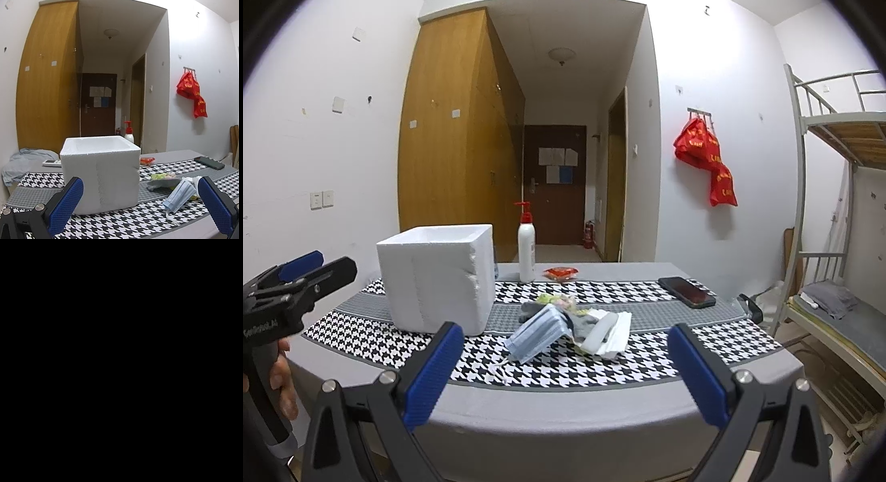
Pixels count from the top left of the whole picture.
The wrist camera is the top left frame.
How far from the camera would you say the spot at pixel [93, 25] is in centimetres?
approx. 215 cm

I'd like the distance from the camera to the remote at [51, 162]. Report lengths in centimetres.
approx. 56 cm

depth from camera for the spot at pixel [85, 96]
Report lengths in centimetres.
approx. 397 cm

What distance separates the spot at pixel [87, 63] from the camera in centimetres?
approx. 389 cm

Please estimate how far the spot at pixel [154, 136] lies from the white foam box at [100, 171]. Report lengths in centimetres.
approx. 178 cm

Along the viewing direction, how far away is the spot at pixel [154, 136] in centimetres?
approx. 196 cm

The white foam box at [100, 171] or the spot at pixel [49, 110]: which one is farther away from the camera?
the spot at pixel [49, 110]

